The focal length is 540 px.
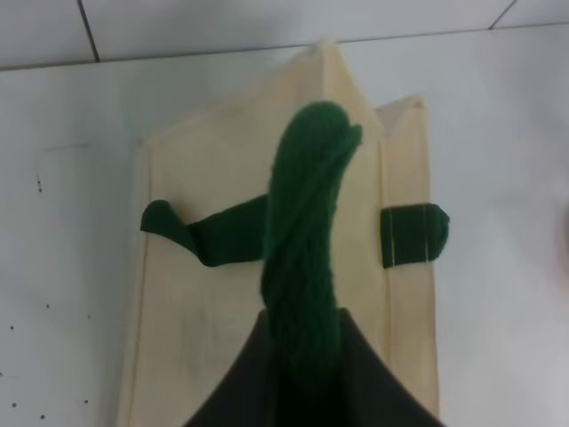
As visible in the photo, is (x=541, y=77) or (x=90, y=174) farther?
(x=541, y=77)

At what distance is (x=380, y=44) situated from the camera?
553 mm

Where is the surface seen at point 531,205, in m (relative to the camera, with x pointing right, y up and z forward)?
(0.242, 0.011, 0.545)

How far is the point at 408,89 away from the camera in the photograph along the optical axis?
548 millimetres

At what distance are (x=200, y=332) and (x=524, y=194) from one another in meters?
0.347

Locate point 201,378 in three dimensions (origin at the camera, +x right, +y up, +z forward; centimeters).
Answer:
(-6.9, -12.7, 42.6)

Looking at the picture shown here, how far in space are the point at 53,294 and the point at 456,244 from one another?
366 millimetres

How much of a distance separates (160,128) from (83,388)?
0.232 m

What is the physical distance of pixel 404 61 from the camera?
553 millimetres

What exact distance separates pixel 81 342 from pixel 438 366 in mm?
313

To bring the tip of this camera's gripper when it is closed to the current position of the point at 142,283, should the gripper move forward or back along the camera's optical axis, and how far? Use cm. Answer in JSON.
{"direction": "forward", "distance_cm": 34.1}

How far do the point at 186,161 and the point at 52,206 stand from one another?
119 mm

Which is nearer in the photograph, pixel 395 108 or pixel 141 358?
pixel 141 358

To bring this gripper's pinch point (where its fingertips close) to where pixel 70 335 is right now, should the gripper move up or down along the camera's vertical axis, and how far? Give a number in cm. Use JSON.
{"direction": "down", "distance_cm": 6.8}

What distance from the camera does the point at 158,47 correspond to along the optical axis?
0.500 meters

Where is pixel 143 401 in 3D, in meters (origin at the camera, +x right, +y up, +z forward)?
(-0.118, -0.149, 0.440)

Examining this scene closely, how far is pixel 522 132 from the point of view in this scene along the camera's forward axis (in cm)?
56.0

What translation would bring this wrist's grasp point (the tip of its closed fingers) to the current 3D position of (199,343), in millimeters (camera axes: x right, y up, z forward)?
(-75, -71, 308)

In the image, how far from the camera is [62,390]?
439mm

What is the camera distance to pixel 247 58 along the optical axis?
1.721ft

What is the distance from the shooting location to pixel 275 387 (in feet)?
0.293

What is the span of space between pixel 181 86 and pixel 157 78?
2.3 cm

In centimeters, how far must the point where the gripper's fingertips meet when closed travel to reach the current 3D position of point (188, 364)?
33.1

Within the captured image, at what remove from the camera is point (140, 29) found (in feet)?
1.538

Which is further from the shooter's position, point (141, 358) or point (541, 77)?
point (541, 77)
